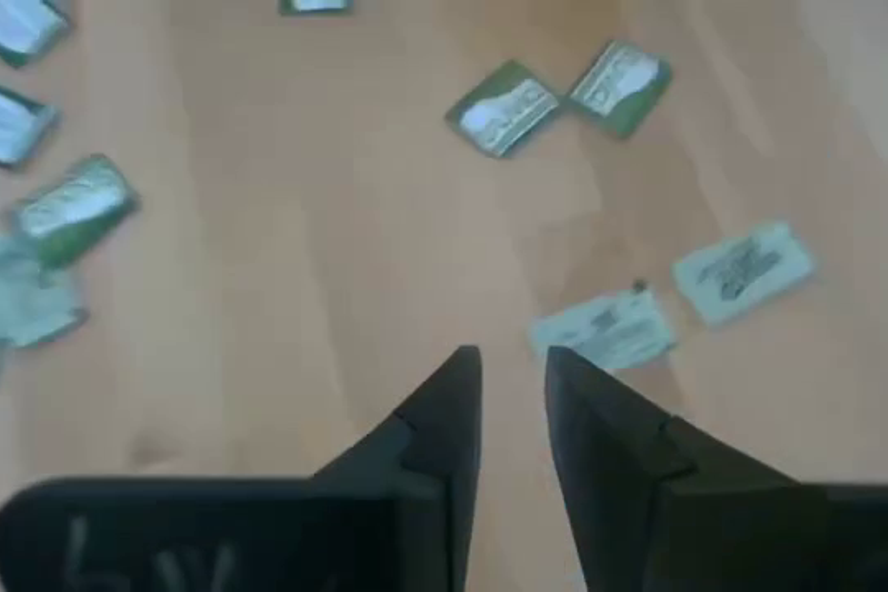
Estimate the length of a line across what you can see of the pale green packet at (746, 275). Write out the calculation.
True span ≈ 3.2 cm
Endpoints: (729, 240), (760, 303)
Apparent span = sqrt((760 - 729)^2 + (303 - 240)^2) = 70 px
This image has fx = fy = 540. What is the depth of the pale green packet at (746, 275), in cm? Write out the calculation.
Depth = focal length * true span / apparent span = 540 * 3.2 / 70 = 24.7 cm
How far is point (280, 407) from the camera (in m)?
0.229
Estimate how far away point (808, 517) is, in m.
0.038
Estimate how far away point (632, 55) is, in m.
0.277
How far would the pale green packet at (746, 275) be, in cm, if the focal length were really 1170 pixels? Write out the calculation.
Depth = focal length * true span / apparent span = 1170 * 3.2 / 70 = 53.5 cm
